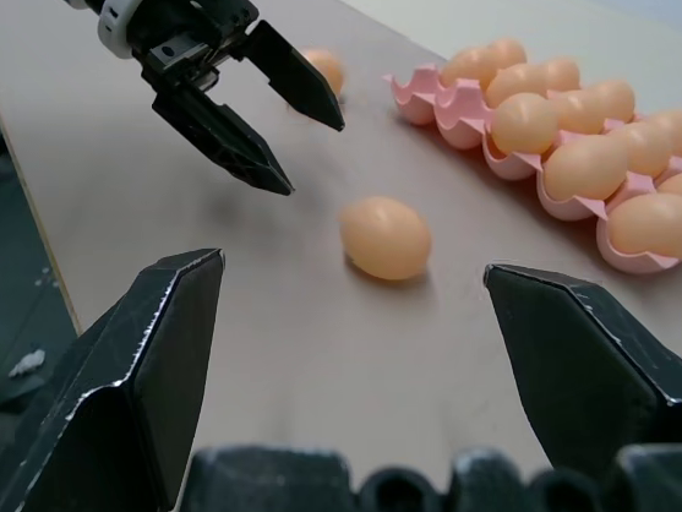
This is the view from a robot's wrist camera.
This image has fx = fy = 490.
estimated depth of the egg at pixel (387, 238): 0.240 meters.
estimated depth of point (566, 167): 0.280 meters.
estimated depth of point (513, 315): 0.094 meters.
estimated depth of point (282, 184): 0.254 meters.
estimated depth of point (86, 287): 0.227 meters.
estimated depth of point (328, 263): 0.259 meters.
